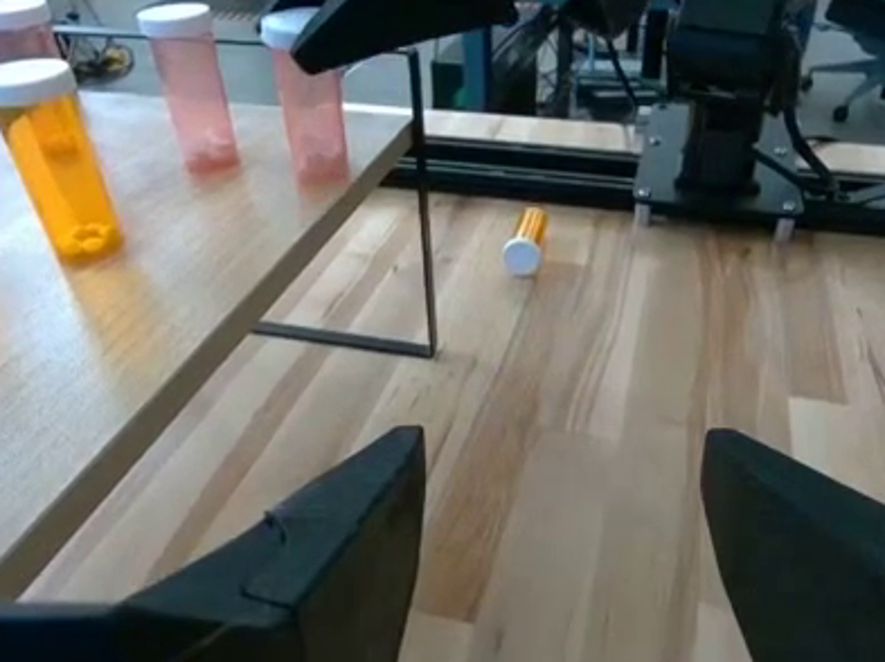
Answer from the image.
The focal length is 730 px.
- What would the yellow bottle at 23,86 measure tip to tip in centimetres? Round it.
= 6
